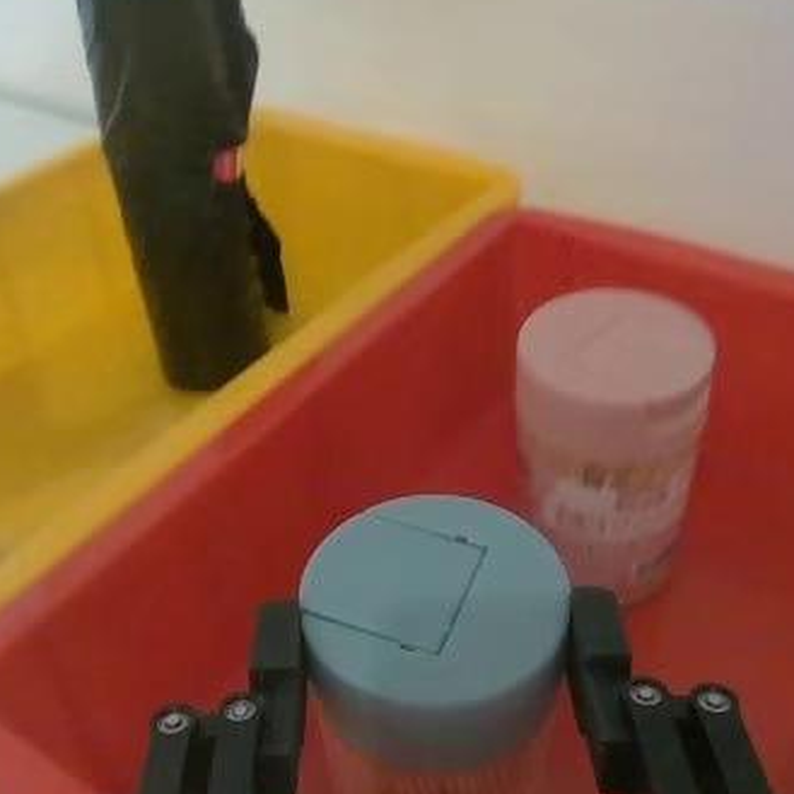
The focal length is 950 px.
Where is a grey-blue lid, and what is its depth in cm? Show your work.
Pixel: (435, 597)
Edges: (434, 495), (434, 771)
Apparent size = 771 - 495 = 276 px
Physical size: about 4.9 cm
Depth = focal length * physical size / apparent size = 950 * 4.9 / 276 = 16.9 cm
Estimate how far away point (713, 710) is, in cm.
14.7
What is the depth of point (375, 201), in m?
0.375
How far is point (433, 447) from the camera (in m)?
0.323
